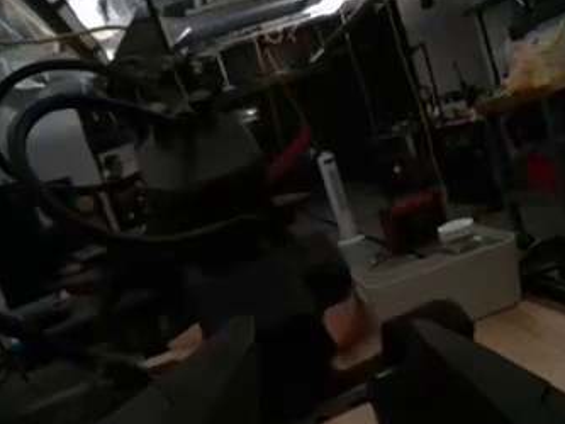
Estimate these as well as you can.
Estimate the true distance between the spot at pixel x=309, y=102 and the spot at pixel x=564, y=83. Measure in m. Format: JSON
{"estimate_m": 2.88}
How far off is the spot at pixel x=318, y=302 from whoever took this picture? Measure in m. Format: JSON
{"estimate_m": 0.24}
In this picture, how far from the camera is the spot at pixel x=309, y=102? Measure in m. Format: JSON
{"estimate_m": 5.36}
